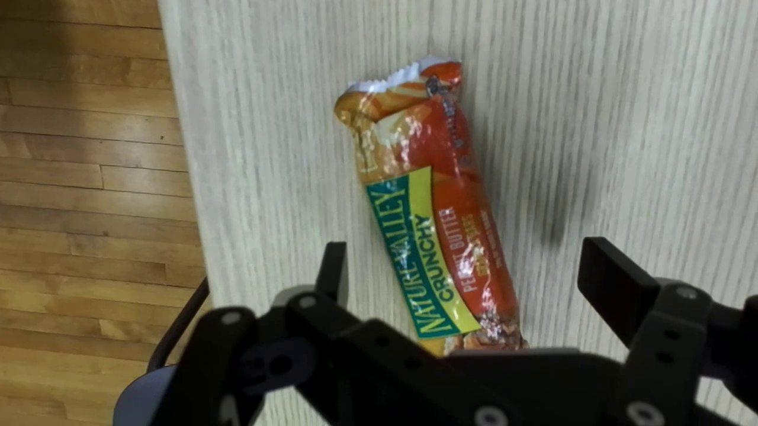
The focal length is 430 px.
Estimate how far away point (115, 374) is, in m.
1.313
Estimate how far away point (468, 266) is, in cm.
15.7
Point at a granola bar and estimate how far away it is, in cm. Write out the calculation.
Location: (432, 231)
Endpoints: (378, 225), (487, 199)
Apparent size = sqrt((487 - 378)**2 + (225 - 199)**2) = 112 px
True size ~ 4.0 cm
Depth = focal length * true size / apparent size = 430 * 4.0 / 112 = 15.4 cm
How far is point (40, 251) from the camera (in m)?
1.185
